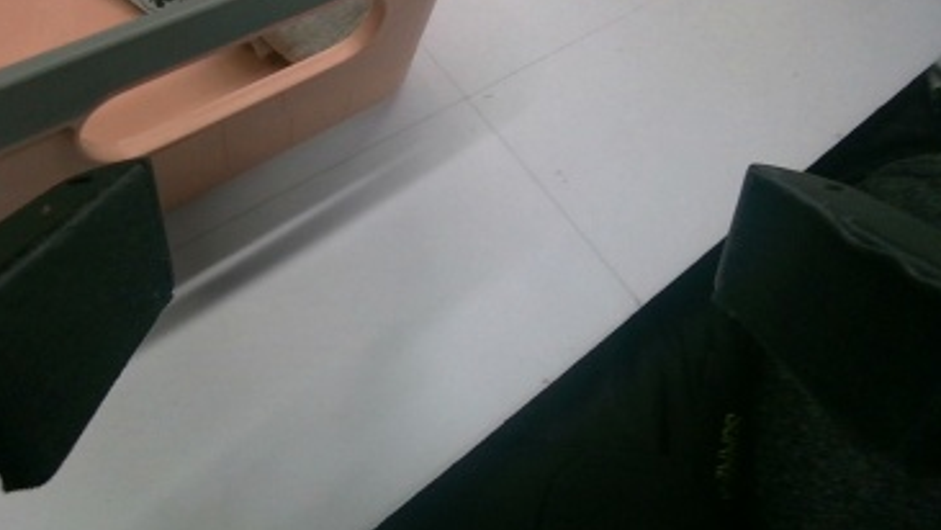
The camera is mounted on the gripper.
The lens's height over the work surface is 17.9 centimetres.
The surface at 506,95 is 0.0 centimetres above the work surface.
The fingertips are 8.6 centimetres off the work surface.
